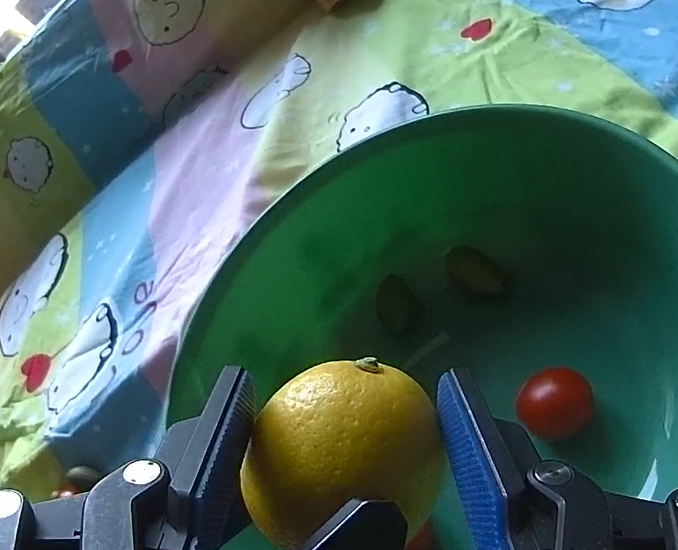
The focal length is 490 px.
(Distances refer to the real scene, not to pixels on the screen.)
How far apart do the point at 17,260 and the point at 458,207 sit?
593 millimetres

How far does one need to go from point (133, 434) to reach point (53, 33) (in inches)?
19.41

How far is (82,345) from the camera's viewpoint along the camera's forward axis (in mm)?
358

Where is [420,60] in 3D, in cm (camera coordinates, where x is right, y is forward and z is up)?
(5.9, 32.7, 15.5)

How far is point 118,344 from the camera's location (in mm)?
336

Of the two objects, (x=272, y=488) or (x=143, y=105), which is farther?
(x=143, y=105)

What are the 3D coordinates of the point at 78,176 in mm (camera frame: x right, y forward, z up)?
(-329, 545, 121)

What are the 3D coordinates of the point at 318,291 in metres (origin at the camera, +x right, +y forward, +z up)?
(-0.010, 0.234, -0.008)

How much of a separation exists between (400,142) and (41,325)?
0.41 meters

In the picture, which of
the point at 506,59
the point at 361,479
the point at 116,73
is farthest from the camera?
the point at 116,73

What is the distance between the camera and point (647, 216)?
0.463 ft

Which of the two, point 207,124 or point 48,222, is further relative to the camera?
point 48,222

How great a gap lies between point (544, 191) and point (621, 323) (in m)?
0.06

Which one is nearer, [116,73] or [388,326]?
[388,326]

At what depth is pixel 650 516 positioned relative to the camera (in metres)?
0.07

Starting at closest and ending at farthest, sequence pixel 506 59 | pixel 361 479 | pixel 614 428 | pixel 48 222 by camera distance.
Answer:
pixel 361 479
pixel 614 428
pixel 506 59
pixel 48 222

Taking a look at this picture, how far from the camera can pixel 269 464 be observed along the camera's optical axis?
0.360 ft

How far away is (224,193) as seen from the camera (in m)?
0.37

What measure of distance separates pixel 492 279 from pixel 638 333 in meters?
0.07

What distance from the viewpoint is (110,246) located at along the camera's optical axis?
0.44 meters

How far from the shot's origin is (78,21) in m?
0.47

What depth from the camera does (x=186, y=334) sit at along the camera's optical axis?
0.19 metres

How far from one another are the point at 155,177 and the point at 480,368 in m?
0.37
